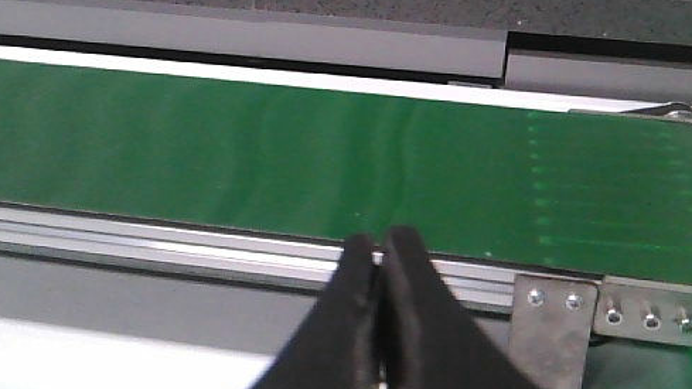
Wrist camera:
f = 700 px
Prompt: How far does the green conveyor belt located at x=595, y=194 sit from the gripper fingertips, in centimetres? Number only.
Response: 25

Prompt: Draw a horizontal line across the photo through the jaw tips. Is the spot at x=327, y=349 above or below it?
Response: below

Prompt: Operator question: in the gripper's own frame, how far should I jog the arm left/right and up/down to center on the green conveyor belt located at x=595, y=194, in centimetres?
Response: 10 right, then 10 down

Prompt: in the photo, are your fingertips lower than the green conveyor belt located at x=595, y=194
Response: yes

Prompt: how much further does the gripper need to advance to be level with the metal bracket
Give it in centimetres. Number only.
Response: 15

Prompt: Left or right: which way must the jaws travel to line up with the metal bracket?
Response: right

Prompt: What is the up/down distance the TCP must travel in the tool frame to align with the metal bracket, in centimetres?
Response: 12 down

